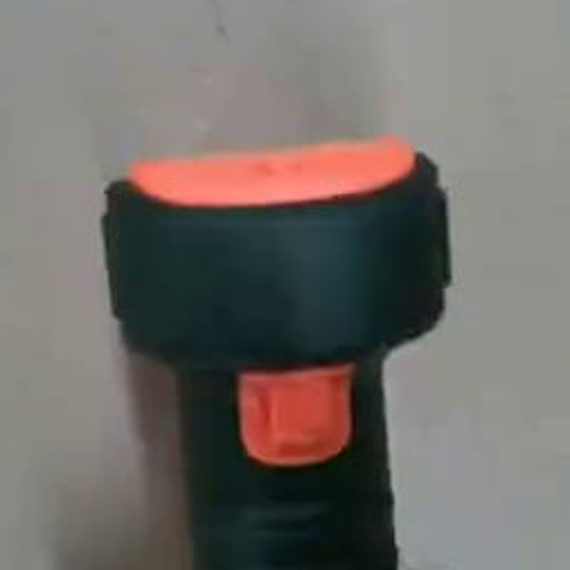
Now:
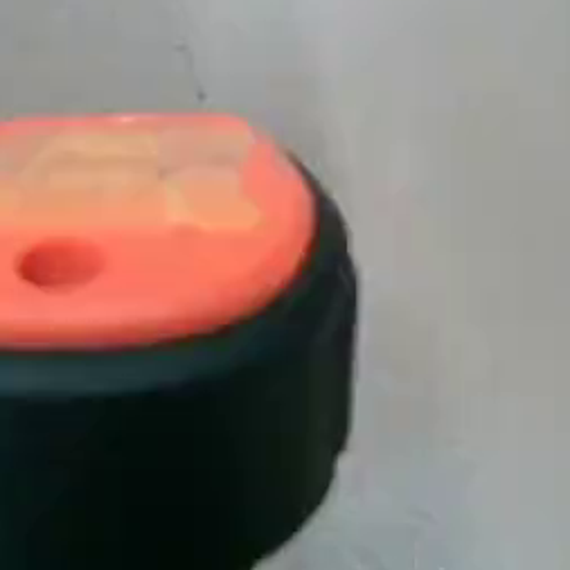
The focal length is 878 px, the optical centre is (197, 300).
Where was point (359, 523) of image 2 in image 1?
hidden
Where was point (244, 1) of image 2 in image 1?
out of view
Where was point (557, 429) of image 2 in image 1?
[556, 411]
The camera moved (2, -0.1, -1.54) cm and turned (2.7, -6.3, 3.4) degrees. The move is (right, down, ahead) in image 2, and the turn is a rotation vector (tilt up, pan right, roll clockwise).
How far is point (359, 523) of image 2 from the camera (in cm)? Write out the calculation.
Same point in image 1: hidden, so can't triangulate
Depth by eye ≈ 20.1 cm
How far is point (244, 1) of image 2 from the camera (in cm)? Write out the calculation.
Same point in image 1: out of view, so can't triangulate
Depth by eye ≈ 18.3 cm
